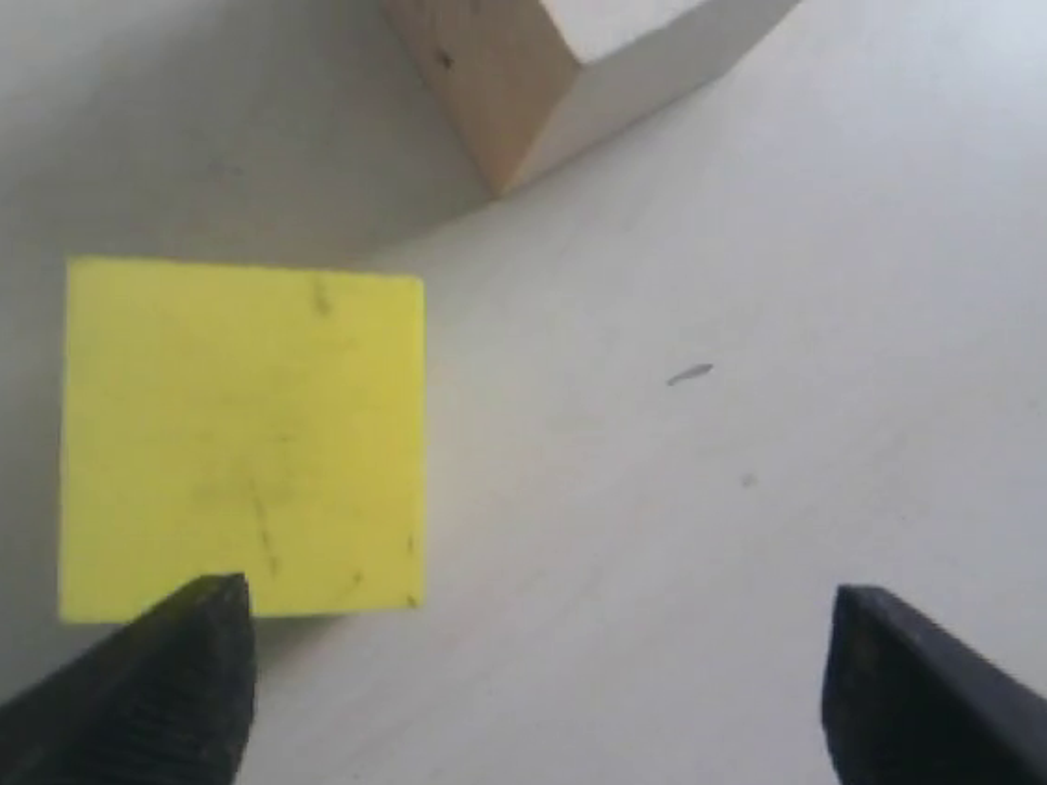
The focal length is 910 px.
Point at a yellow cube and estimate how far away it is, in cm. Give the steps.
Location: (242, 403)
Opposite edges: (63, 439), (423, 442)
Span in the image = √((423 - 63)² + (442 - 439)²) = 360 px
Real span ≈ 6.0 cm
Distance from the camera = focal length × real span / span in the image = 910 × 6.0 / 360 = 15.2 cm
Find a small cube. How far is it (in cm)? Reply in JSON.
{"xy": [535, 78], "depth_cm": 17.2}
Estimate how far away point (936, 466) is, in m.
0.258
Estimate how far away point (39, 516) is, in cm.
20.8
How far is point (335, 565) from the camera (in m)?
0.163
